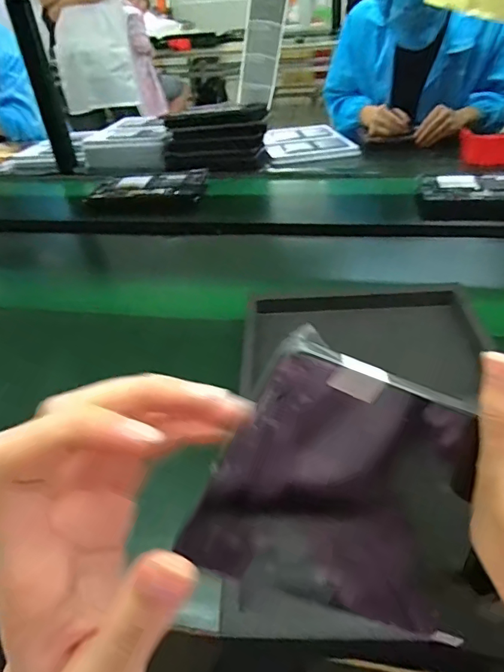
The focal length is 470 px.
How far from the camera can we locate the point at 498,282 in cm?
93.1

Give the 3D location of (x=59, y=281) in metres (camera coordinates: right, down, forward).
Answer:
(-0.578, -0.163, 1.426)

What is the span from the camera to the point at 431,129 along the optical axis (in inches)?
52.52

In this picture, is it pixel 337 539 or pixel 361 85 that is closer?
pixel 337 539

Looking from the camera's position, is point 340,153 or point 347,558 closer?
point 347,558

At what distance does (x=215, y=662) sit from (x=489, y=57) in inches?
64.81

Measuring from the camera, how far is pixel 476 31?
52.07 inches

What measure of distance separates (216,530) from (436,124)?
4.140 ft

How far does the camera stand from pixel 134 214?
1.224 m

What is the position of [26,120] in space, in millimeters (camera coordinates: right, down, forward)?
(-811, -775, 1705)

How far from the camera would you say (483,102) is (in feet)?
4.669

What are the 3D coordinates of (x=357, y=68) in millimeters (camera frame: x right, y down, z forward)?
(327, -828, 1470)

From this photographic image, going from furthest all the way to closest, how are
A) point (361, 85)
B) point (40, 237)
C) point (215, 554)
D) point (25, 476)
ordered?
1. point (361, 85)
2. point (40, 237)
3. point (215, 554)
4. point (25, 476)

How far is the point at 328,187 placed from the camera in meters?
1.287

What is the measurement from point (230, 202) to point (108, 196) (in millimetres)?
304

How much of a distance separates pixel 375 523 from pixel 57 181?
1.298 m

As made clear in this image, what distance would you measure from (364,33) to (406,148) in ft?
1.202

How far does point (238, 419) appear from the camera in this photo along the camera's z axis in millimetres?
158

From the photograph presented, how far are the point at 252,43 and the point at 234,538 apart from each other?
45.70 inches

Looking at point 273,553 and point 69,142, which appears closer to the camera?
point 273,553

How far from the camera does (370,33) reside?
4.612ft

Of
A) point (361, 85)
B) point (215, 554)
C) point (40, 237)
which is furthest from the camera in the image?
point (361, 85)

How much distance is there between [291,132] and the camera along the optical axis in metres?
1.615
